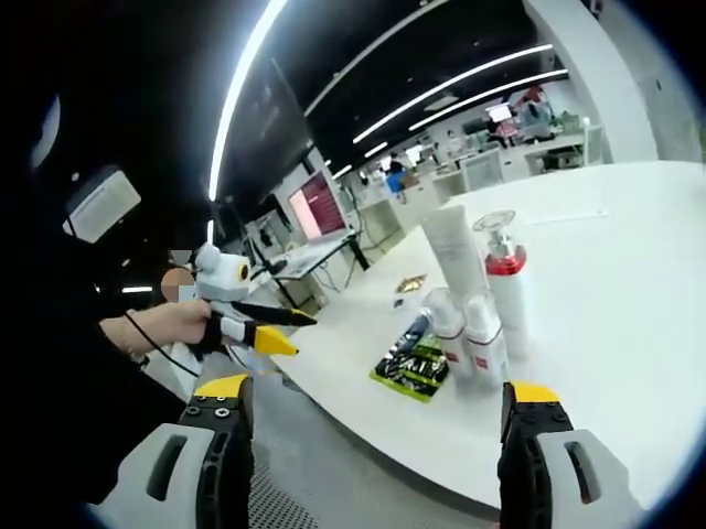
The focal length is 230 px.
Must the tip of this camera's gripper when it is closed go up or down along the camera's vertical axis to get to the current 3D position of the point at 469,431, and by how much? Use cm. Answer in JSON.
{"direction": "down", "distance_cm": 10.2}

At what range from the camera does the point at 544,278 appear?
0.992 feet

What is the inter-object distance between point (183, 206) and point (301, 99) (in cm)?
287.8

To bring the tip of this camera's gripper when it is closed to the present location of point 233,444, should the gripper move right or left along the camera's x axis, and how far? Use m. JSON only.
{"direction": "left", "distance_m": 0.058}

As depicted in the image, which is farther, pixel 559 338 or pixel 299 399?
pixel 299 399

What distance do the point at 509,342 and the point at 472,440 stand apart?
0.115 metres

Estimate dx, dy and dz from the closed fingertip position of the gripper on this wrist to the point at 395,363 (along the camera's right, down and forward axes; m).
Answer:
(0.030, 0.075, 0.201)

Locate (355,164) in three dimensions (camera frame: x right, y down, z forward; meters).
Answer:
(-0.292, -2.692, 5.190)

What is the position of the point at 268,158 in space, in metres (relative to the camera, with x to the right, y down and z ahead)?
(-0.371, -0.441, 0.735)

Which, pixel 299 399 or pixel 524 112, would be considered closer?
pixel 299 399

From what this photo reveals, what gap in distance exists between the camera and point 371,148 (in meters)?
5.072

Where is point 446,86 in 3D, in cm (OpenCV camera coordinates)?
(170.6, -412.7, 360.3)

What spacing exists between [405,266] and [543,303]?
41.9 cm

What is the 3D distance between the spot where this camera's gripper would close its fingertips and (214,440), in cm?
10.0

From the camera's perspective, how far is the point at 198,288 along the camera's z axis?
256 mm

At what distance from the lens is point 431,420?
215 millimetres

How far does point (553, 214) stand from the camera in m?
0.451

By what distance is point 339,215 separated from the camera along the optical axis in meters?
0.766

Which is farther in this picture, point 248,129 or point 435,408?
point 248,129

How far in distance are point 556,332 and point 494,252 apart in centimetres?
15.2

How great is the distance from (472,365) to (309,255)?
720mm

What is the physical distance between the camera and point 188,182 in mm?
2716

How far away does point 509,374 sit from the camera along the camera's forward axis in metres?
0.212

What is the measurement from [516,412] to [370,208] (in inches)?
155.98

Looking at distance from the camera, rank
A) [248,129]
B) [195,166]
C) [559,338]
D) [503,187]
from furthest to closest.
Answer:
1. [195,166]
2. [503,187]
3. [248,129]
4. [559,338]

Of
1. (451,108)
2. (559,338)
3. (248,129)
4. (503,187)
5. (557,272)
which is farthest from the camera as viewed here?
(451,108)

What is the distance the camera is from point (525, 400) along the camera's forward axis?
73mm
